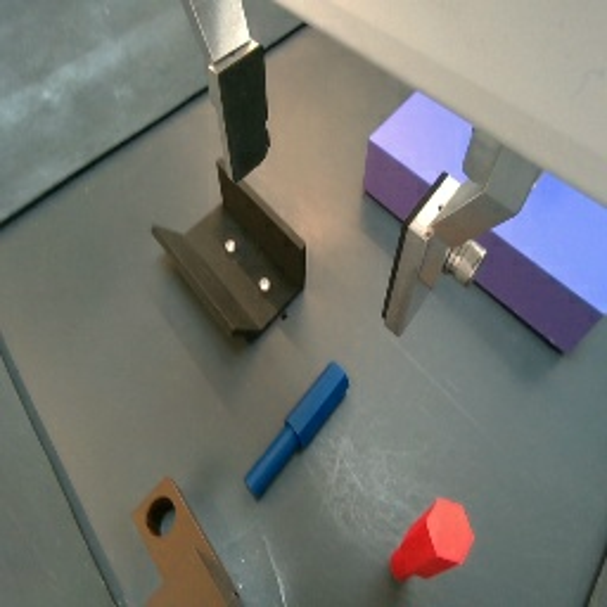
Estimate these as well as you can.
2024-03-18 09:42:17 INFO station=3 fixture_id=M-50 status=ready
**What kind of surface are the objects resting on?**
A flat, dark grey surface

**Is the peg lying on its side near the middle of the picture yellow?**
No, the peg lying on its side there is blue.

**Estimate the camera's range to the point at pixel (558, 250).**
approximately 311 mm

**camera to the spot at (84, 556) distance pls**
approximately 250 mm

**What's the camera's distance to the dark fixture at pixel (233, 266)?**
approximately 364 mm

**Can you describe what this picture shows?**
A gripper's two fingers reach over a grey surface holding a black angled holder, a blue peg, a red hexagonal peg, a purple block and a brown piece with a hole.

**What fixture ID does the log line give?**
M-50

